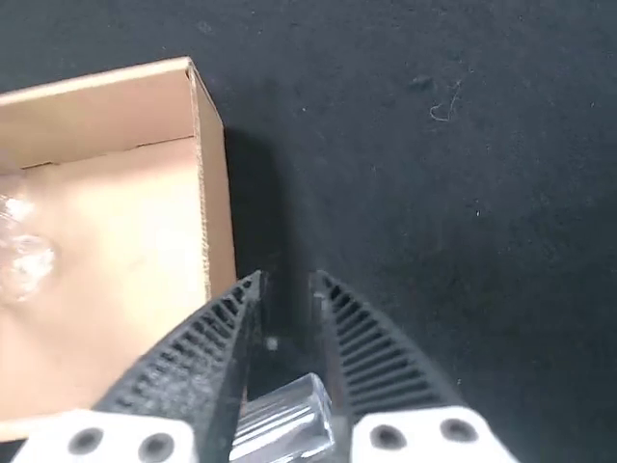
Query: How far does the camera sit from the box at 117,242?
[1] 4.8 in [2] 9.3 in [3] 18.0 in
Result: 2
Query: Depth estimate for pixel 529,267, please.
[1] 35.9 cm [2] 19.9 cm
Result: 2
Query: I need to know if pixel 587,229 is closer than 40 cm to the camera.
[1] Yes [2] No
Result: 1
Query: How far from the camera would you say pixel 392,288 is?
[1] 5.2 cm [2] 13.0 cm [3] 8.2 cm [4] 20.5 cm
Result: 4
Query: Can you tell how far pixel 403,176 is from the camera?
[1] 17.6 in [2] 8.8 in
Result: 2
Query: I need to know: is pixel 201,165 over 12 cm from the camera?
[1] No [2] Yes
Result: 2
